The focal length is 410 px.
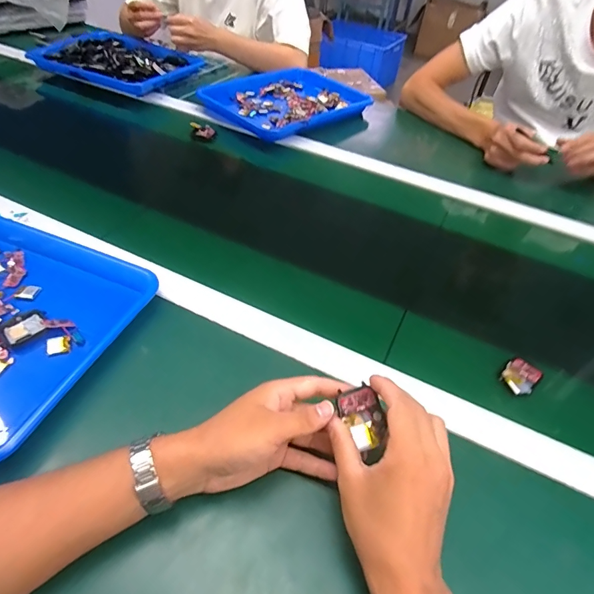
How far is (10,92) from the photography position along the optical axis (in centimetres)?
105.7

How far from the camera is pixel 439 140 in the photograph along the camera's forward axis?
85.3 centimetres

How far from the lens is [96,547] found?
0.985ft

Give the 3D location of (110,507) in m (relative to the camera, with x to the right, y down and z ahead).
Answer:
(-0.131, 0.148, 0.287)

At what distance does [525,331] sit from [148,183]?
4.006 feet

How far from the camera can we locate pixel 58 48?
0.907 m

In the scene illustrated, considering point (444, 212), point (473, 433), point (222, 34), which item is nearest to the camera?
point (473, 433)

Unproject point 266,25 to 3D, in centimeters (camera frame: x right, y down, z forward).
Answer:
(-7.5, -66.8, 100.3)

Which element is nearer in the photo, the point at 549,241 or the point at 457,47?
the point at 457,47

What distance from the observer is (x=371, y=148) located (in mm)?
828

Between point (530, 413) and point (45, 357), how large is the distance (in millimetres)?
505

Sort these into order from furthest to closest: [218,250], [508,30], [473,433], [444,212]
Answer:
[444,212] > [508,30] > [218,250] > [473,433]

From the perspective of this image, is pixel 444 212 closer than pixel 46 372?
No

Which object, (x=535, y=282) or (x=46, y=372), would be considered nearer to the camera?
(x=46, y=372)

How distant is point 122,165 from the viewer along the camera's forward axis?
1.191m

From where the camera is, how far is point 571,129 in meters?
0.881

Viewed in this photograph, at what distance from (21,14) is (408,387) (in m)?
1.244

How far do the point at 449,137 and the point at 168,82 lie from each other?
1.993 feet

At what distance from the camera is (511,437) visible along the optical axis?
0.401 meters

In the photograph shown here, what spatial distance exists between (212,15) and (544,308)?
1.212 meters

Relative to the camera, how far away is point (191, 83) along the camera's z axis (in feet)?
2.945

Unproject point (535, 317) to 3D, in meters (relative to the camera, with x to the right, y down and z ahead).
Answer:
(0.703, 0.060, 1.203)

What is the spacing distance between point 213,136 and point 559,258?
920 millimetres
